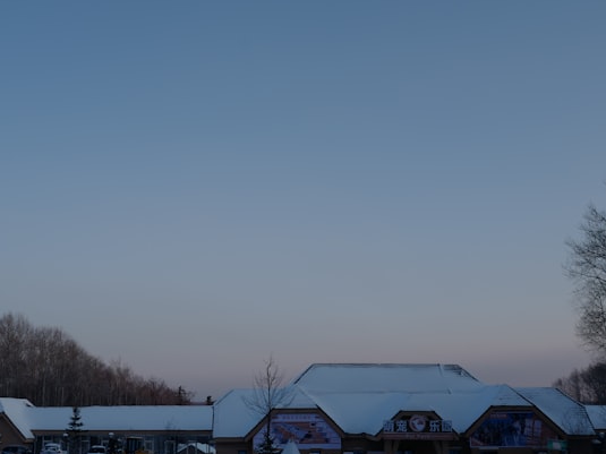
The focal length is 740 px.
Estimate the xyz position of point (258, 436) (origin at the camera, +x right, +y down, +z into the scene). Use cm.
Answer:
(-323, 1497, 5248)

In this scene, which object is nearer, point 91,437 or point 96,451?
point 96,451

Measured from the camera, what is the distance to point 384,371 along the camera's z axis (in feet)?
217

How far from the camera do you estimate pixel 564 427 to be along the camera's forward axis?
55.3 m

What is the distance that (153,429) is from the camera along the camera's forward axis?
61893 mm

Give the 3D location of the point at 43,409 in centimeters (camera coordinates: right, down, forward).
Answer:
(-2293, 1609, 6318)

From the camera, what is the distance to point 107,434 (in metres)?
61.5

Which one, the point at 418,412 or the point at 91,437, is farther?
the point at 91,437

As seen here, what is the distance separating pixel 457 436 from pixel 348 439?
299 inches

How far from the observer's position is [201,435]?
63202 millimetres

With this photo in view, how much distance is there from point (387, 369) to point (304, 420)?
15.6 metres

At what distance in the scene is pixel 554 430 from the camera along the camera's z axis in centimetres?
5315

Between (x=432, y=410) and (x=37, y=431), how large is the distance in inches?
1295

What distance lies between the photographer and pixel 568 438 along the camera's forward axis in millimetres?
54170

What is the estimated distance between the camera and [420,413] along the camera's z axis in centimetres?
5216

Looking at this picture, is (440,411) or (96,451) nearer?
(96,451)

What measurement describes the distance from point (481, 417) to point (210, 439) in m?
21.0

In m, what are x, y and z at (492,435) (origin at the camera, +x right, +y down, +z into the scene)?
(13.08, 14.53, 52.61)

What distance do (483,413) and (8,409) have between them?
3780cm

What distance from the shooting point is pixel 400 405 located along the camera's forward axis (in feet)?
185

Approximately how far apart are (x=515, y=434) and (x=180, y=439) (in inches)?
1138
